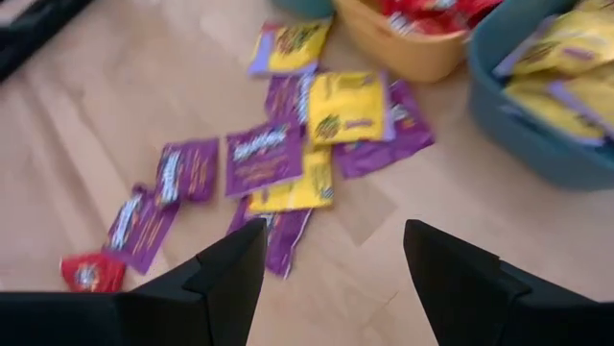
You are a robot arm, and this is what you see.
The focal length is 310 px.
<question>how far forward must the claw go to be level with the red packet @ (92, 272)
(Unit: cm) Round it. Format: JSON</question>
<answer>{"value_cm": 16}</answer>
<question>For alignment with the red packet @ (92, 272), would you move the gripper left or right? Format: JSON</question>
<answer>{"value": "left"}</answer>
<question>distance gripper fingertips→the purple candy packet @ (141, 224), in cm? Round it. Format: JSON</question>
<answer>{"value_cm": 28}</answer>
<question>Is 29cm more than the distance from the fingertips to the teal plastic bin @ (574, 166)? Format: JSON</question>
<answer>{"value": true}</answer>
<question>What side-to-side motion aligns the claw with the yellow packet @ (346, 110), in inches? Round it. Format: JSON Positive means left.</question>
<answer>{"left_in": -1}</answer>
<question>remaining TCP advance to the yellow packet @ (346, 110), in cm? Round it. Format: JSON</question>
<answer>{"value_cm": 19}</answer>
